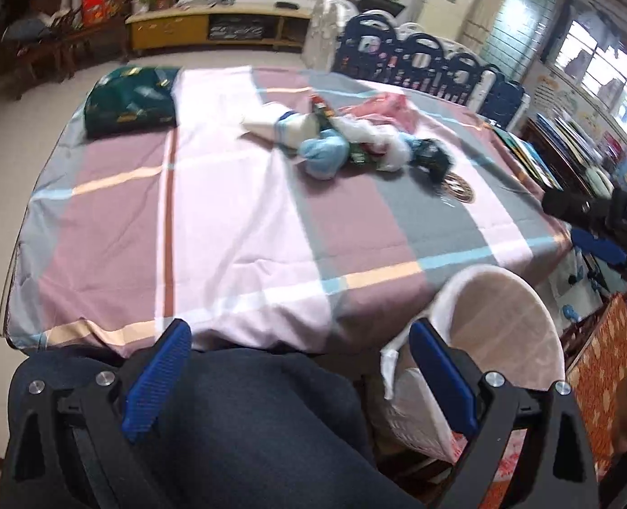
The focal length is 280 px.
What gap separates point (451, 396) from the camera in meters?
0.074

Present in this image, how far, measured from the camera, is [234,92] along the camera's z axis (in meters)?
0.437

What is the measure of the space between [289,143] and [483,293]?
0.345m

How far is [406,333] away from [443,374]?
237 mm

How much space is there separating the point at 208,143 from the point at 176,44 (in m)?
2.100

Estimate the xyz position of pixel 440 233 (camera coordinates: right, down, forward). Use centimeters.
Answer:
(17.2, -2.7, 34.9)

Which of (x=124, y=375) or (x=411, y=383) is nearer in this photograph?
(x=124, y=375)

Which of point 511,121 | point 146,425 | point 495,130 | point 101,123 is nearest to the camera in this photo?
point 146,425

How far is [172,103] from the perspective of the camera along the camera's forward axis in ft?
1.040

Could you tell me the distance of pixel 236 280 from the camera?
0.778ft

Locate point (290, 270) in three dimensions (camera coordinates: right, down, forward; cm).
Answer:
(-2.2, 1.5, 26.4)

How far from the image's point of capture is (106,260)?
22.0 centimetres

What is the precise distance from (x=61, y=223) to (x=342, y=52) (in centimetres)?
160.6

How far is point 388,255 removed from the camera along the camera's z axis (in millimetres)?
306

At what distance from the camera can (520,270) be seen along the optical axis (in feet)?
1.300

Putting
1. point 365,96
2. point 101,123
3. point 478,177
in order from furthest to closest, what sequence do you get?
point 365,96 → point 478,177 → point 101,123

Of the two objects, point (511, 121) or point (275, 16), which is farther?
point (511, 121)

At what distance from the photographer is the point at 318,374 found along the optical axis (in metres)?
0.208

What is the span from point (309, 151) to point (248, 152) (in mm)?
92

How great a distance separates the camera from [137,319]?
0.200m

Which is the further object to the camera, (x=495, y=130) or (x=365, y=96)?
(x=495, y=130)

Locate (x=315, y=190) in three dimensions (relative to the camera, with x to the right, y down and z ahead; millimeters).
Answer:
(3, -78, 335)

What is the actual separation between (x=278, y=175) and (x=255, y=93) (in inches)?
9.46
